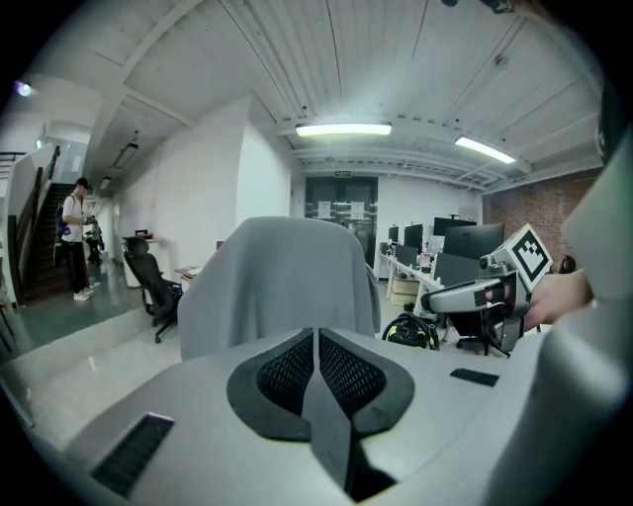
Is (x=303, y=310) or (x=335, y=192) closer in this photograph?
(x=303, y=310)

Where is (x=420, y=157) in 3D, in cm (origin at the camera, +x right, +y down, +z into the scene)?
(199.6, -184.6, 219.4)

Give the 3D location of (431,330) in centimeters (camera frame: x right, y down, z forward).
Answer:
(94.3, 61.8, 95.8)

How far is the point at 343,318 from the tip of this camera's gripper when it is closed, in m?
0.231

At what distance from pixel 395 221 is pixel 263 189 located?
3101 millimetres

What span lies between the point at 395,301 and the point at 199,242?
118.63 inches

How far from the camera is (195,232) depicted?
5.034 ft

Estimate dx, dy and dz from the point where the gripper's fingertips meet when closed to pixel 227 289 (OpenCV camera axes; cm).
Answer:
(-13.8, -0.2, 9.1)

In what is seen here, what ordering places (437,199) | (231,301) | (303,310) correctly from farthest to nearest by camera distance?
(437,199) → (303,310) → (231,301)

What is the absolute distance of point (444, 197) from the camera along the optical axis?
3.012 metres

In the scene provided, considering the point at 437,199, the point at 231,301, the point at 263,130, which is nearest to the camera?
the point at 231,301

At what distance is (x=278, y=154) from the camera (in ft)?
7.038

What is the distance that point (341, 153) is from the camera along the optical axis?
2595 mm

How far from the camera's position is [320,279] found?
0.315m

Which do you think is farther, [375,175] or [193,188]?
[375,175]

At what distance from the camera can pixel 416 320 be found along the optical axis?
1.038 m

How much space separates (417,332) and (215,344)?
4.493 feet

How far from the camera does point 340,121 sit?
1.748 meters

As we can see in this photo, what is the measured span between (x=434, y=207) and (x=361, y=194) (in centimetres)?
193.6

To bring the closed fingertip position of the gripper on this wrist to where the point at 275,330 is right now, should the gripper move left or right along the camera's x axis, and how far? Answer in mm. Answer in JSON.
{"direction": "left", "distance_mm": 76}

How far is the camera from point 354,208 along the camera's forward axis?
3.721 metres

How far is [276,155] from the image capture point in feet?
6.874

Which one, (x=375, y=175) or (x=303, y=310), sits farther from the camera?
(x=375, y=175)

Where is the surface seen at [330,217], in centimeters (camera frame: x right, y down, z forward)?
(41.1, -98.6, 391.5)

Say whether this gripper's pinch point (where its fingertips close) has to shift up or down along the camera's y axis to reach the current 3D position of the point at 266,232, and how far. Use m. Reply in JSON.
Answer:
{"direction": "up", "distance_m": 0.095}

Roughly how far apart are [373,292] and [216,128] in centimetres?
241.4

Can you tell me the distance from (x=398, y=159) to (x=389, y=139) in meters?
0.789
